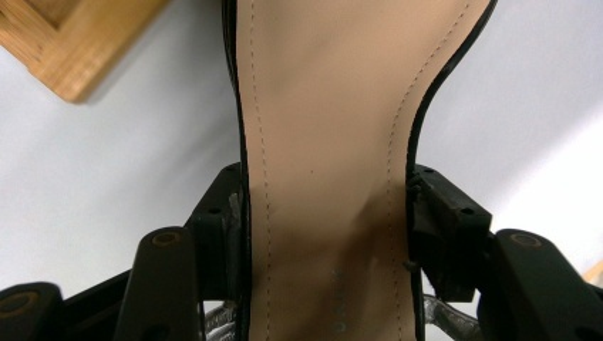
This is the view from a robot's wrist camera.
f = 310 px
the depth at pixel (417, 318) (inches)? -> 3.1 inches.
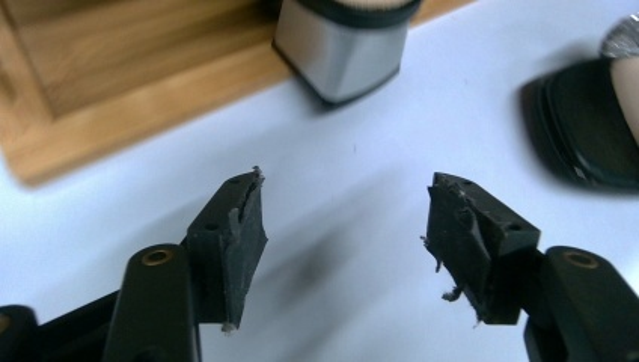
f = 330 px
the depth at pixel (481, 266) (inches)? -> 3.0 inches.
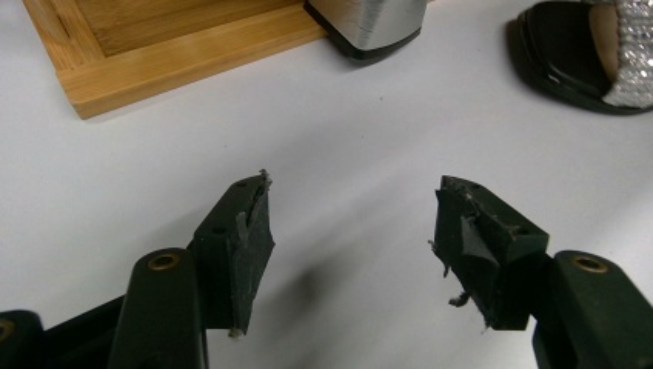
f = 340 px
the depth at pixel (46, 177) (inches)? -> 5.2 inches.
